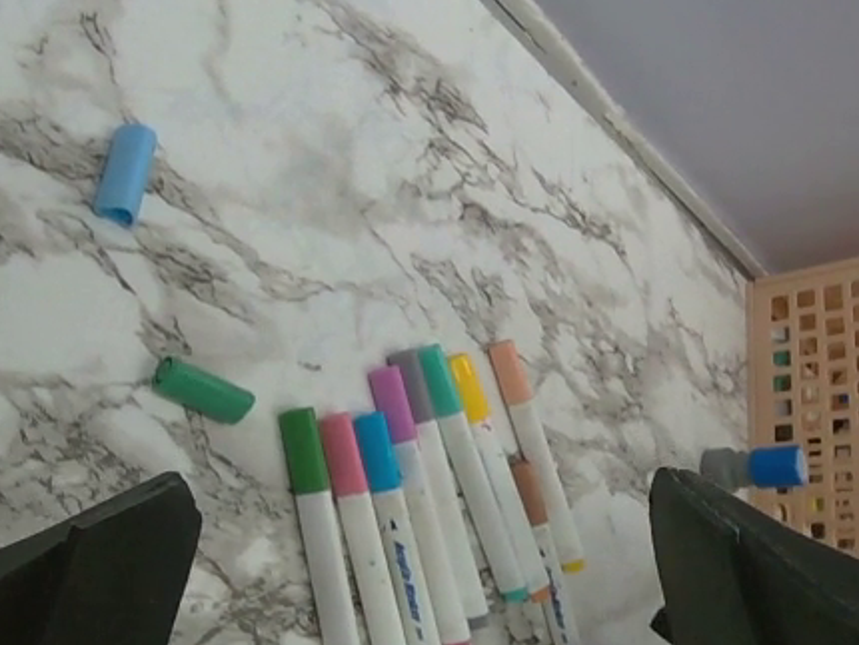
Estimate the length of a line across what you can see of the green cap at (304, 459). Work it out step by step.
Physical span ≈ 2.9 cm
Edges: (295, 409), (311, 491)
Span in the image = √((311 − 295)² + (491 − 409)²) = 84 px
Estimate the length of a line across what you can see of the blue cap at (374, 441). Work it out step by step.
Physical span ≈ 3.1 cm
Edges: (367, 413), (387, 490)
Span in the image = √((387 − 367)² + (490 − 413)²) = 80 px
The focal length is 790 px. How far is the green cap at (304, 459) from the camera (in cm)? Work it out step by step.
Distance from the camera = focal length × physical span ÷ span in the image = 790 × 2.9 ÷ 84 = 27.3 cm
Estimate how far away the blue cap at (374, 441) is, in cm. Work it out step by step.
Distance from the camera = focal length × physical span ÷ span in the image = 790 × 3.1 ÷ 80 = 30.6 cm
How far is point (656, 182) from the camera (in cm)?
55.0
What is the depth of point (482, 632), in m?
0.35
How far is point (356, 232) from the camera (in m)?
0.32
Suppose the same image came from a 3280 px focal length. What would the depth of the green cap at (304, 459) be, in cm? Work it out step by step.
Distance from the camera = focal length × physical span ÷ span in the image = 3280 × 2.9 ÷ 84 = 113.2 cm
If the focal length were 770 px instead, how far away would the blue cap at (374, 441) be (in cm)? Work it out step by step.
Distance from the camera = focal length × physical span ÷ span in the image = 770 × 3.1 ÷ 80 = 29.8 cm
